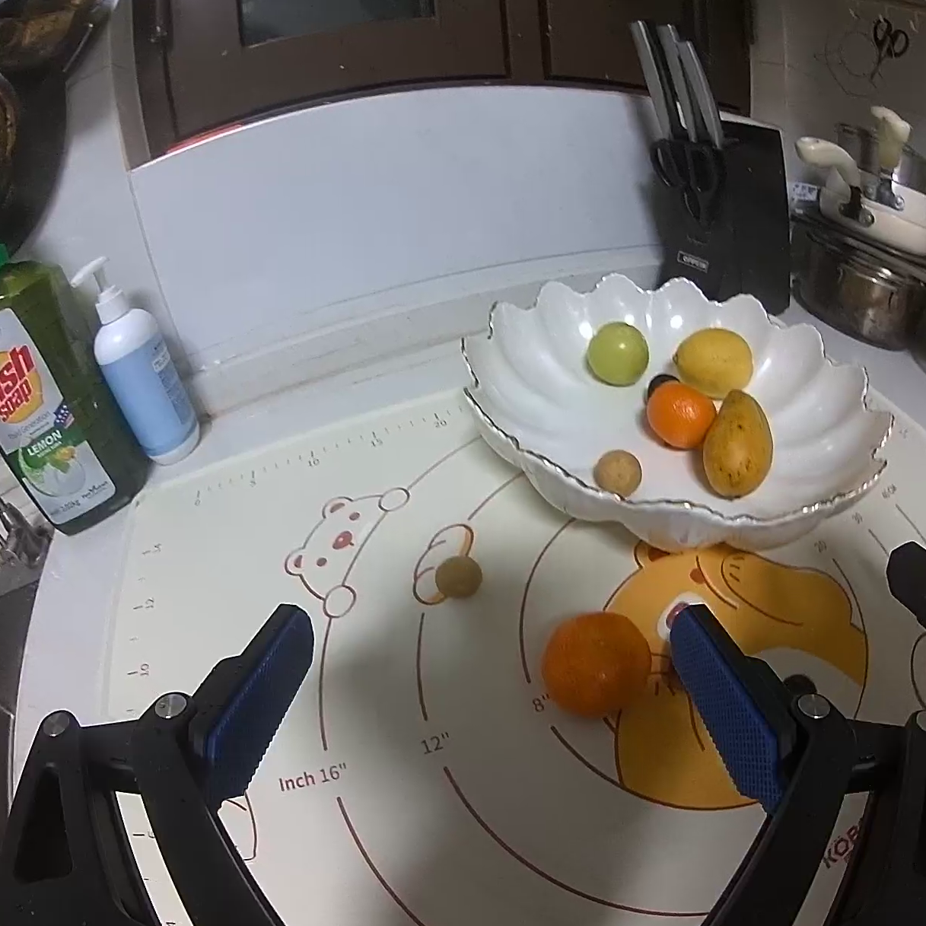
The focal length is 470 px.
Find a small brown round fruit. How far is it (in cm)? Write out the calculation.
Position in the image: (617, 472)
Endpoints: (596, 463), (640, 480)
Size in pixels = √((640 - 596)² + (480 - 463)²) = 47 px
Real size ≈ 2.7 cm
Distance = focal length · real size / size in pixels = 470 · 2.7 / 47 = 27.0 cm
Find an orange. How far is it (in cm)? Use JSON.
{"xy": [596, 657], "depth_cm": 17.2}
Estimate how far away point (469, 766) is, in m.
0.17
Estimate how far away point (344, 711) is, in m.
0.19
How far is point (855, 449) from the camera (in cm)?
23.1
